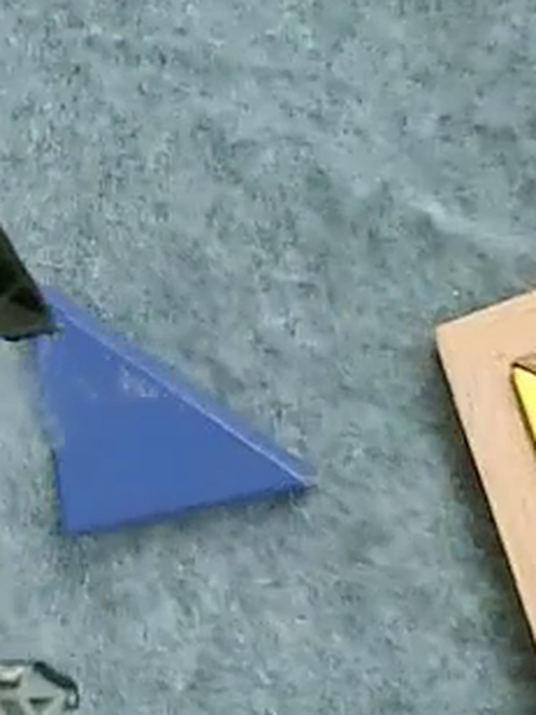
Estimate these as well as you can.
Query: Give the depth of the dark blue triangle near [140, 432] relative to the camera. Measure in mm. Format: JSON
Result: {"value_mm": 186}
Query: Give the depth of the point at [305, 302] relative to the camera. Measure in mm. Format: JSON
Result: {"value_mm": 182}
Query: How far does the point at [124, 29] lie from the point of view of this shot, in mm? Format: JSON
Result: {"value_mm": 197}
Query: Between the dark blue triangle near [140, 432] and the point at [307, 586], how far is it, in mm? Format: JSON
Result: {"value_mm": 40}
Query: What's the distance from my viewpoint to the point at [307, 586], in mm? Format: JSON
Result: {"value_mm": 178}
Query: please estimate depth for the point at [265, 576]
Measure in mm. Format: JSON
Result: {"value_mm": 181}
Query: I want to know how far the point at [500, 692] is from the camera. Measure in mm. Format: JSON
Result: {"value_mm": 167}
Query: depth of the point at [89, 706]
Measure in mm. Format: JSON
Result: {"value_mm": 190}
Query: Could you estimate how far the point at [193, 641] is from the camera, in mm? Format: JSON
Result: {"value_mm": 184}
